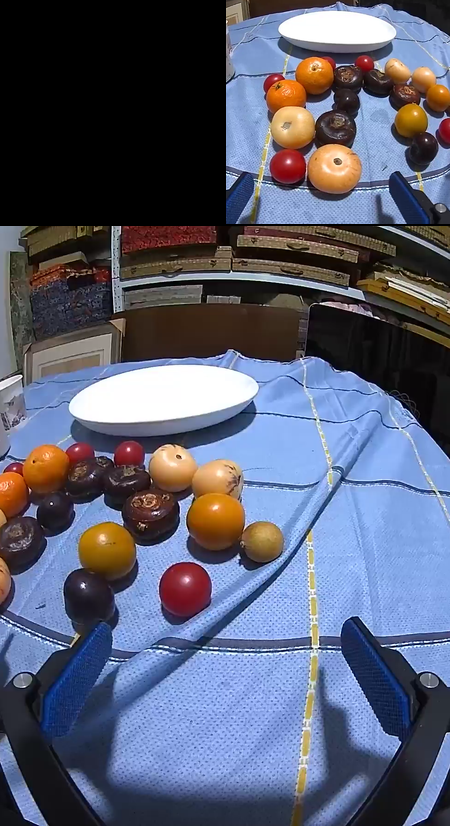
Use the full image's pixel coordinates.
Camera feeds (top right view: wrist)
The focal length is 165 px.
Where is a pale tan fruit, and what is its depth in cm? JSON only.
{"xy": [334, 168], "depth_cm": 12.1}
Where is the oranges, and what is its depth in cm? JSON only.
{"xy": [286, 96], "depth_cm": 16.6}
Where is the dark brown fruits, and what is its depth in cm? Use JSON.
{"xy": [335, 128], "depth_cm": 15.3}
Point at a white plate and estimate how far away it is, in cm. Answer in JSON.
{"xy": [336, 29], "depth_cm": 34.9}
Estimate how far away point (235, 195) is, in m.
0.079
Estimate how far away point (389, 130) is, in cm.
17.4
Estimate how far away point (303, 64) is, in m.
0.185
